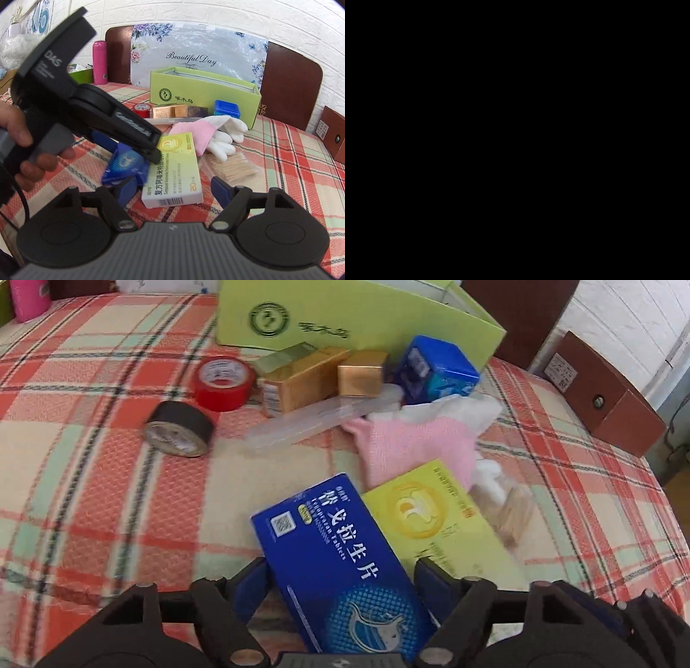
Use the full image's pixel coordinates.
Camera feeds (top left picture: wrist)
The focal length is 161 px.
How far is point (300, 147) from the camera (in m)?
0.307
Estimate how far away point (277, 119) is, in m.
0.443
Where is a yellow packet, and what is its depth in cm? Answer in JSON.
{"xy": [175, 170], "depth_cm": 18.2}
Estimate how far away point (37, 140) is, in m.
0.089
